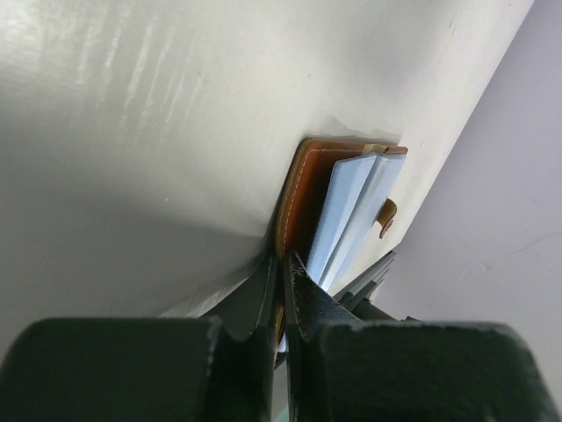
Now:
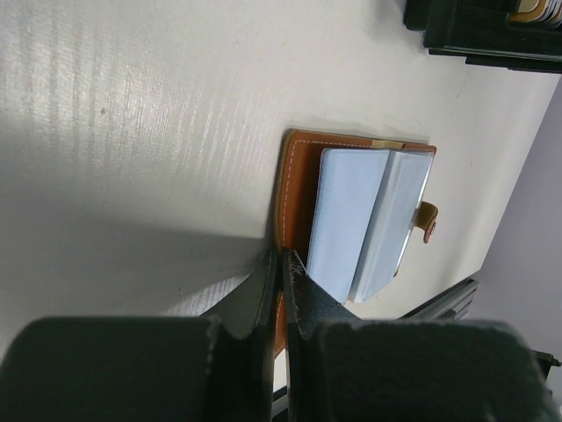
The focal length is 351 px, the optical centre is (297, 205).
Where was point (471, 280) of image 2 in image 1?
[391, 252]
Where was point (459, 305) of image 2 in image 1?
[378, 275]
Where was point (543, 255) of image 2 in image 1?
[457, 234]
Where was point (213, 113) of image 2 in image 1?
[146, 58]
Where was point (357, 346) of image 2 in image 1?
on the gripper
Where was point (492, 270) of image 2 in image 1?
[411, 244]
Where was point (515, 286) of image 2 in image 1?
[429, 260]
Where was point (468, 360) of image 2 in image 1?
on the gripper
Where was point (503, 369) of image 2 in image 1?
on the gripper
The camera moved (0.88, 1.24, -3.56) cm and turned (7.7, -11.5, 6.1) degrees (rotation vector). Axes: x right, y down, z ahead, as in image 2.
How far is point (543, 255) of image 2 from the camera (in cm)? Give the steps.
Same point in image 1: (457, 234)
Lens distortion: small
Corrected for the turn = (457, 234) rotated by (-7.7, 11.5, -6.1) degrees = (562, 265)
Disparity in x = 562 - 543 = 19 px
Pixels from centre = 562 - 297 = 265 px
Depth = (focal length · move right - pixels from centre · move ahead) / disparity = (351 · 0.88 - 265 · (-3.56)) / 19 = (308.88 - (-943.4)) / 19 = 1252.28 / 19 = 65.9 cm
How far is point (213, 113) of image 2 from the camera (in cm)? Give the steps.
Same point in image 1: (146, 58)
Lens distortion: small
Corrected for the turn = (146, 58) rotated by (-7.7, 11.5, -6.1) degrees = (218, 130)
Disparity in y = 130 - 113 = 17 px
Pixels from centre = 130 - 205 = -75 px
Depth = (focal length · move down - pixels from centre · move ahead) / disparity = (351 · 1.24 - (-75) · (-3.56)) / 17 = (435.24 - 267) / 17 = 168.24 / 17 = 9.9 cm
